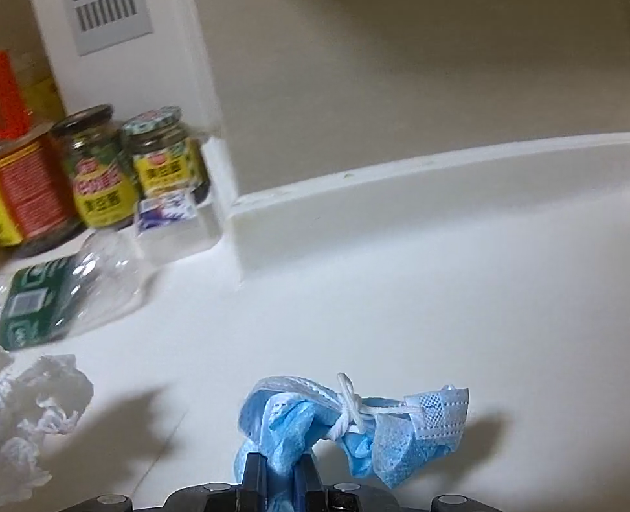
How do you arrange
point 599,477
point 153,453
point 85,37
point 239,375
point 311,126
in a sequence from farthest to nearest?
point 85,37 > point 311,126 > point 239,375 > point 153,453 > point 599,477

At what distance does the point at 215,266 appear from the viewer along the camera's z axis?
37.1 cm

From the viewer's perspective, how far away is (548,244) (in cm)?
34.3

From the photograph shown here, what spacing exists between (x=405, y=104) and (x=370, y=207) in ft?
0.260

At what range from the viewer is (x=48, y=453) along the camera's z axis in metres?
0.228

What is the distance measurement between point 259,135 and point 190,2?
0.100 meters

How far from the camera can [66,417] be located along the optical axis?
7.09 inches

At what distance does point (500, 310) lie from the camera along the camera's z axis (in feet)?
0.939

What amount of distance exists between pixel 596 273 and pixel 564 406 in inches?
5.23

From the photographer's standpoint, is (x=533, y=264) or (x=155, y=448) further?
(x=533, y=264)

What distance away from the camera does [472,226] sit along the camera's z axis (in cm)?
37.1

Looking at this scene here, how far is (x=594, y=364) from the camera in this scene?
0.236 metres

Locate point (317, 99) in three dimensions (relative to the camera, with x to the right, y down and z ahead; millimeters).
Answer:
(3, -105, 313)

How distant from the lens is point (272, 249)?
1.107 ft

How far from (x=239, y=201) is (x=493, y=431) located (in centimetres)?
21.7

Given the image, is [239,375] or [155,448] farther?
[239,375]

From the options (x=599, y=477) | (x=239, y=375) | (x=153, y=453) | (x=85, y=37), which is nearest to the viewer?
(x=599, y=477)

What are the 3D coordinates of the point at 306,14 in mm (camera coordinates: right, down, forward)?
(-2, -156, 284)

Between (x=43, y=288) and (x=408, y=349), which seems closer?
(x=408, y=349)

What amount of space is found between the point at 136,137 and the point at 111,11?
15.0cm

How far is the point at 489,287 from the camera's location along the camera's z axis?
0.307 m

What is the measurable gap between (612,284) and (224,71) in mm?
293

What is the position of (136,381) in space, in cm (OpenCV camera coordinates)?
(-10.7, 7.4, 27.1)
